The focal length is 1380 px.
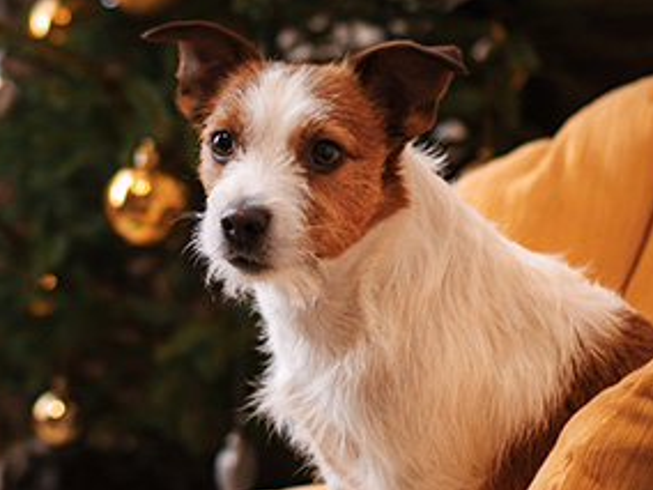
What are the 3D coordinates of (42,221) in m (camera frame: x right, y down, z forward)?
(-0.37, -0.03, 1.76)

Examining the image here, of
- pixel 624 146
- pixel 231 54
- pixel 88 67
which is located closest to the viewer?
pixel 231 54

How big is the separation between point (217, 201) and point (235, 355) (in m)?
0.78

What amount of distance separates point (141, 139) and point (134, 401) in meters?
0.55

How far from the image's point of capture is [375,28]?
174 centimetres

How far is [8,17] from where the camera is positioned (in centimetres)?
203

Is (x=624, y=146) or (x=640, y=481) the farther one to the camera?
(x=624, y=146)

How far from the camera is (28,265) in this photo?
1772 mm

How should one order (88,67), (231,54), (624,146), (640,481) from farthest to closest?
(88,67)
(624,146)
(231,54)
(640,481)

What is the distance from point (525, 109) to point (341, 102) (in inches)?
39.2

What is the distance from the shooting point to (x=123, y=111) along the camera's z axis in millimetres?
1663

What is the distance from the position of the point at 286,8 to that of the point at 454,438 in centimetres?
79

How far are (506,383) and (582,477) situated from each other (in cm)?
12

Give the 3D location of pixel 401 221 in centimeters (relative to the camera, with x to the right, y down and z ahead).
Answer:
(5, -2, 98)

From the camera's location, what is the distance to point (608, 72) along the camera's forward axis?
1.89m

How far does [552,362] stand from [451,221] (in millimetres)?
118

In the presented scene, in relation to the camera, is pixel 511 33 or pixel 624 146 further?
pixel 511 33

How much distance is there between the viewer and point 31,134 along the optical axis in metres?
1.70

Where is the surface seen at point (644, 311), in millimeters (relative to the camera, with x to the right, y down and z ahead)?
(275, 60, 1276)

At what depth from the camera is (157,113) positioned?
1511 millimetres

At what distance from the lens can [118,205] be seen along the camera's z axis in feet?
4.99

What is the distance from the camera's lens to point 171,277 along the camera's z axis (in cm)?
174

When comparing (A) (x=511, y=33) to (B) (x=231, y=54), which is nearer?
(B) (x=231, y=54)
